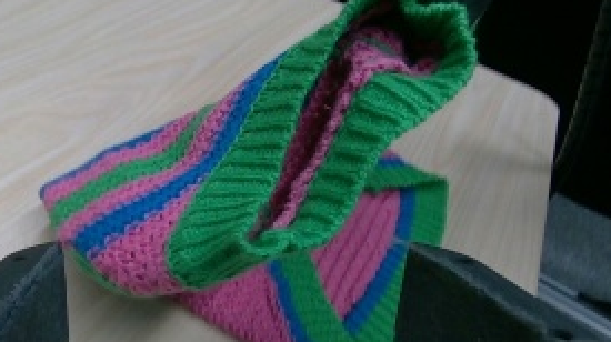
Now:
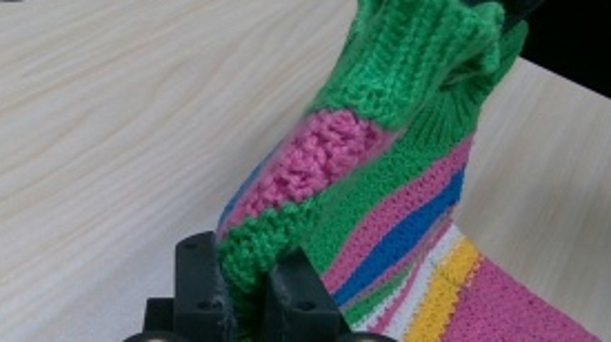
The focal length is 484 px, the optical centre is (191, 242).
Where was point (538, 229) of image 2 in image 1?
hidden
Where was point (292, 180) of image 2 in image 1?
moved
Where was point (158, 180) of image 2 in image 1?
out of view
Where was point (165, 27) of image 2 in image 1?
out of view
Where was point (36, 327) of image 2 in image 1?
out of view
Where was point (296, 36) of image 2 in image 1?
out of view
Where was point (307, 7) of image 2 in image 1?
out of view
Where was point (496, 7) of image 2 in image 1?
moved
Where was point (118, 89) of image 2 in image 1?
out of view
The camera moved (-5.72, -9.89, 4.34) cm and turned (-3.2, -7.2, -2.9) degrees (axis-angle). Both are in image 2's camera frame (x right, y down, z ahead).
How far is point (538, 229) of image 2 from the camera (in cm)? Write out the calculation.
Match in image 1: hidden, so can't triangulate
Depth by eye ~ 25.6 cm
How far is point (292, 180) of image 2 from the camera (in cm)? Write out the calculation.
Match in image 1: it moved, so can't triangulate
Depth by eye ~ 9.6 cm
